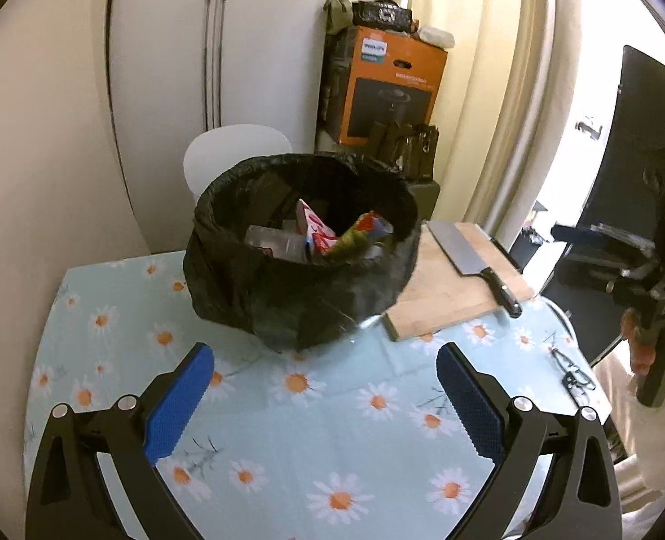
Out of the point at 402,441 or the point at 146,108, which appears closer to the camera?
the point at 402,441

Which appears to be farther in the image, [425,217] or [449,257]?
[425,217]

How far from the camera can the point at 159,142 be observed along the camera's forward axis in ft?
3.324

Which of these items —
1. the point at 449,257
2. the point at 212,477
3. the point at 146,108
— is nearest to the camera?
the point at 212,477

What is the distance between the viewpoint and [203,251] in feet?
0.745

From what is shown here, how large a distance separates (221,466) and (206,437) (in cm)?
3.9

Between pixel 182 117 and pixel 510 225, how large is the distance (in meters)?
1.422

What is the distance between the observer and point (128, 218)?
2.591ft

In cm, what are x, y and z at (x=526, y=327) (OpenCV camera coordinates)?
(37.1, 11.0, 42.5)

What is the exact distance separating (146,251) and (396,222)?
103.9 cm

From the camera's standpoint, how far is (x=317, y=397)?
309mm

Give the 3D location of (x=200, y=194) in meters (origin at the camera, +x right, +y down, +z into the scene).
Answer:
(-0.494, -0.283, 0.926)

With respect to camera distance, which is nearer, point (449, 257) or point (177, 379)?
point (177, 379)

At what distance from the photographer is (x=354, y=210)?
1.317 feet

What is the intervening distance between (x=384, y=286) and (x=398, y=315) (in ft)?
0.536

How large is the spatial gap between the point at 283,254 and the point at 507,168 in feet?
2.730

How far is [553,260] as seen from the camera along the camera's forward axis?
2014 mm

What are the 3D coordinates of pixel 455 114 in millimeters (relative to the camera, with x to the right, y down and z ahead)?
(515, -645, 938)

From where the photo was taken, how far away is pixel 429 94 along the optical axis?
98.6 cm

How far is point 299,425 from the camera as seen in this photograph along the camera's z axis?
280mm

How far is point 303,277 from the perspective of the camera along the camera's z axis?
0.210m

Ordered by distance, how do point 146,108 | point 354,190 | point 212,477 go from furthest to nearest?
point 146,108
point 354,190
point 212,477

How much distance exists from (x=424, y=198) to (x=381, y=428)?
1.014 m
